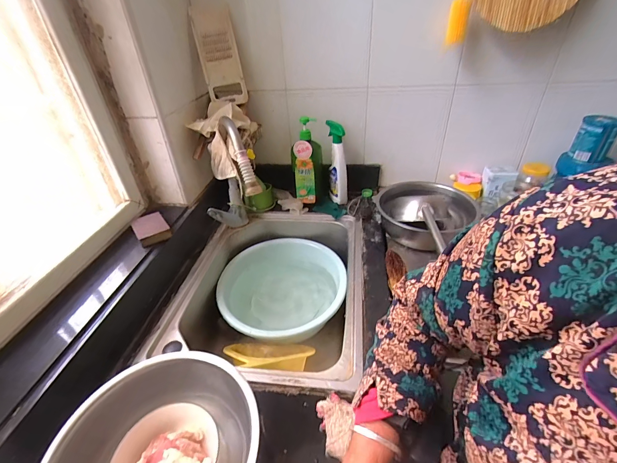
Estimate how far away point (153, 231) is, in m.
0.751
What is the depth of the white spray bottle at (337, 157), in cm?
101.9
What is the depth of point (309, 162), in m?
0.957
